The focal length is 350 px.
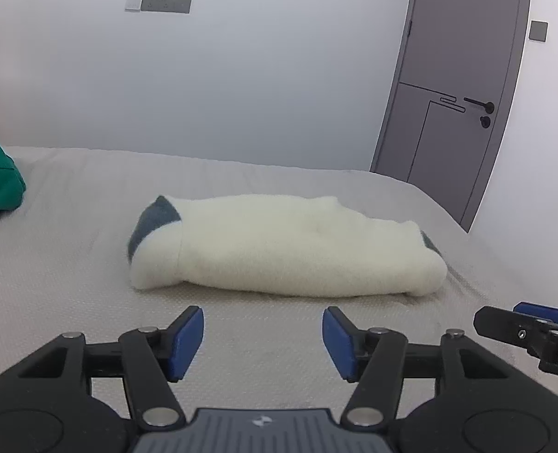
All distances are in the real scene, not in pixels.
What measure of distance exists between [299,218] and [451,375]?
1.438 ft

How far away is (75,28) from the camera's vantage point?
1.327 m

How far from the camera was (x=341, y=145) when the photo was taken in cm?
210.8

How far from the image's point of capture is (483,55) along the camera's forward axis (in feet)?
4.246

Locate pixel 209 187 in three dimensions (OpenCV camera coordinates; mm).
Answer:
(-164, -93, 780)

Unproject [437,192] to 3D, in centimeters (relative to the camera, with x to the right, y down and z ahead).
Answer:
(86.1, -18.5, 168.9)

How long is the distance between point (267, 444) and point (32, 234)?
583 millimetres

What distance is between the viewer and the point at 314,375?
36.0 centimetres

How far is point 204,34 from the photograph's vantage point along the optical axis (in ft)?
5.149

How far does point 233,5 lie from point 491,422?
6.378 feet

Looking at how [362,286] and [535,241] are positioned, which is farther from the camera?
[535,241]

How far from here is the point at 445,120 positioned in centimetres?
160.6

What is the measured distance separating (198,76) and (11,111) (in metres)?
1.115

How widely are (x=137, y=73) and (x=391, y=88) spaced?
1601mm

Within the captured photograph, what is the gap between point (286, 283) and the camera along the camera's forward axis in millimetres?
451

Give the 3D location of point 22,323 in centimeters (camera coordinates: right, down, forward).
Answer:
(-31.1, 11.6, 31.2)

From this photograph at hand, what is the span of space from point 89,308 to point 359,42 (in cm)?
203.3

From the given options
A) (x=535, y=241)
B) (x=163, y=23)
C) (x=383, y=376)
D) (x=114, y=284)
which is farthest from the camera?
(x=163, y=23)

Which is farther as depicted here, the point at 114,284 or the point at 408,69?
the point at 408,69

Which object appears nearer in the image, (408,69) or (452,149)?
(452,149)

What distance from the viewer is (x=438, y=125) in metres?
1.667

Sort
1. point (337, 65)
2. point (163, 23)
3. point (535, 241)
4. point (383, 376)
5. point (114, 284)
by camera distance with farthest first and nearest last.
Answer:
point (337, 65) > point (163, 23) > point (535, 241) > point (114, 284) > point (383, 376)

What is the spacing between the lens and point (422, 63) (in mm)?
1757
